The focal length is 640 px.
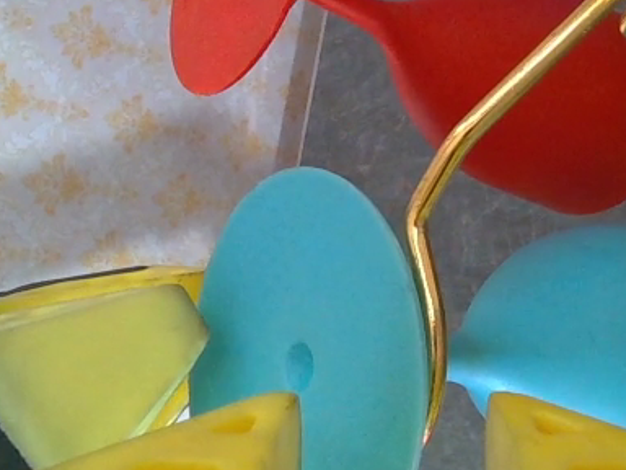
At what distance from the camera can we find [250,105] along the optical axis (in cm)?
73.5

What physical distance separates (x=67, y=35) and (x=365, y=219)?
59.6cm

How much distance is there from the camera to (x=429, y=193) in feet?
0.330

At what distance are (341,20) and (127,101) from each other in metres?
0.233

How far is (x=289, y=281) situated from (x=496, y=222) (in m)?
0.368

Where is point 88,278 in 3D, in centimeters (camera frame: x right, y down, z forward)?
(-5.9, 1.1, 17.9)

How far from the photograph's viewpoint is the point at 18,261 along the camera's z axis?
25.15 inches

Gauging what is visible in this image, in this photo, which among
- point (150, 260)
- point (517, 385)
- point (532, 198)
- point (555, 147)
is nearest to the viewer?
point (517, 385)

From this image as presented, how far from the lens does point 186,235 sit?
0.726 m

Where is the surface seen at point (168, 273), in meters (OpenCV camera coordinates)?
(-0.035, 0.009, 0.163)

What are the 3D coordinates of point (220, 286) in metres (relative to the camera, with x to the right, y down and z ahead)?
(-0.020, 0.011, 0.147)

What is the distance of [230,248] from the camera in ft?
0.473

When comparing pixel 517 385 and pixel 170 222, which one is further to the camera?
pixel 170 222

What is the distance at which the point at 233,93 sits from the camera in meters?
0.722

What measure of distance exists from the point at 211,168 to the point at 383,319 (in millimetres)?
643

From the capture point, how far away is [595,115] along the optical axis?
194 millimetres

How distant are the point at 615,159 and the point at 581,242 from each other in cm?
4.8

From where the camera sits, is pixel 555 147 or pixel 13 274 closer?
pixel 555 147

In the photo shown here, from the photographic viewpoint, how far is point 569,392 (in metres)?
0.147

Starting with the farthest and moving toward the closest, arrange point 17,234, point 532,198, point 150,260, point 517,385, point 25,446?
point 150,260 > point 17,234 > point 532,198 > point 517,385 > point 25,446

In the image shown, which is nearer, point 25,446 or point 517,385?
point 25,446

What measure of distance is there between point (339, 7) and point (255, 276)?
0.284 feet

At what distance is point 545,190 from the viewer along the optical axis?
0.215 m
